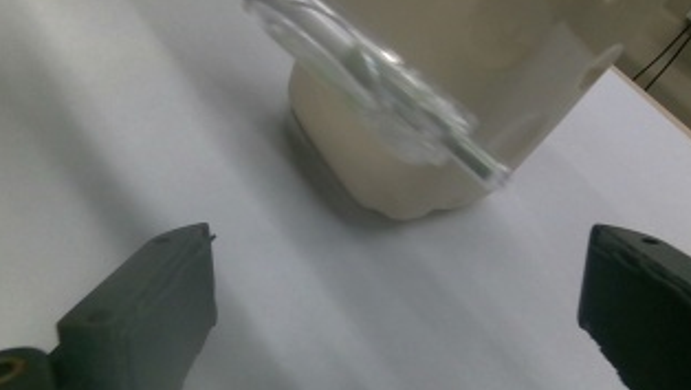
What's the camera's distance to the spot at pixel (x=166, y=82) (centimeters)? Somewhere near 18.8 centimeters.
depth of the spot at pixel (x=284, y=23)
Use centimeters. Roughly 9.4 centimeters from the viewpoint.
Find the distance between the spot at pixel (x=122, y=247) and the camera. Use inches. Approximately 5.3 inches.
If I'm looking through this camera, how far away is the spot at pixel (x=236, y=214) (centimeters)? Somewhere near 15.8 centimeters.
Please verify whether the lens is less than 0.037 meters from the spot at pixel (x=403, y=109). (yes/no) no
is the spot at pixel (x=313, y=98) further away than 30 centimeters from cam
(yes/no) no
